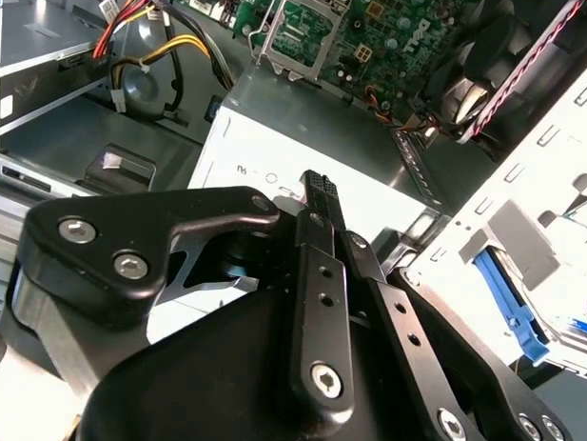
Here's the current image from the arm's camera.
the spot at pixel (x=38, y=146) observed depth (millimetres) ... 255
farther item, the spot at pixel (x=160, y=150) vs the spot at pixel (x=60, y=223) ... spot at pixel (x=160, y=150)
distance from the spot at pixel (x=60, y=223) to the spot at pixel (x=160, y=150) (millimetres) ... 265
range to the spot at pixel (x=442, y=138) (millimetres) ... 281
